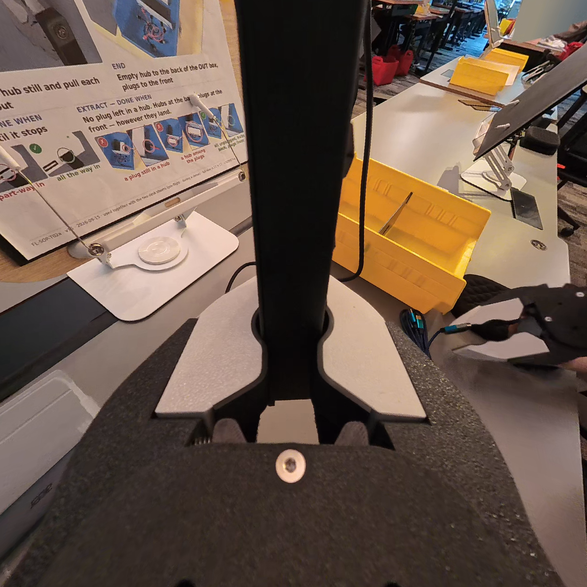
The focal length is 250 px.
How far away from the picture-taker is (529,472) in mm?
289

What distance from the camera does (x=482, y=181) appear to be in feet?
2.609

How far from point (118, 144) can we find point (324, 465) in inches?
11.72

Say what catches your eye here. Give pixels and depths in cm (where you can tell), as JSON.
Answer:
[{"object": "grey table", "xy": [429, 133], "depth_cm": 100.1}, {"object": "thin divider", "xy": [395, 216]}, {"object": "dark board", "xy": [533, 111], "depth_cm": 56.1}, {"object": "yellow bin", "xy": [413, 235], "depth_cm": 52.3}, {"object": "printed instruction sheet", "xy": [95, 127], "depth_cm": 21.2}, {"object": "upright black hub", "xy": [295, 159], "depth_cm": 5.1}]

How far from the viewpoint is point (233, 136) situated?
31.5cm

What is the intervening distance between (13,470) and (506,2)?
7530 millimetres

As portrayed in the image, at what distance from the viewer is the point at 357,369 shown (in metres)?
0.075

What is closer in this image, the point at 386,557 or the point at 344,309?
the point at 386,557

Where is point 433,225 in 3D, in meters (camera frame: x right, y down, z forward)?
(0.279, -0.135, 0.492)

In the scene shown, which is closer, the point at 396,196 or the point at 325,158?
the point at 325,158

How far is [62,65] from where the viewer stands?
0.187 metres

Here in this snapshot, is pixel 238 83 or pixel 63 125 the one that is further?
pixel 238 83

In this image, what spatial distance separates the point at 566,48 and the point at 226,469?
3398 millimetres

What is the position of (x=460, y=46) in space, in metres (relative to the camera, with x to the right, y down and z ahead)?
(3.285, -4.847, 4.841)

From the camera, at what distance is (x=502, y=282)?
0.479m

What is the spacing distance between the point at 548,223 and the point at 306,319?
0.965m

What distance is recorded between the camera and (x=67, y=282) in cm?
35.6

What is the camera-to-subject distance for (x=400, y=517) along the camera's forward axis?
0.141 feet
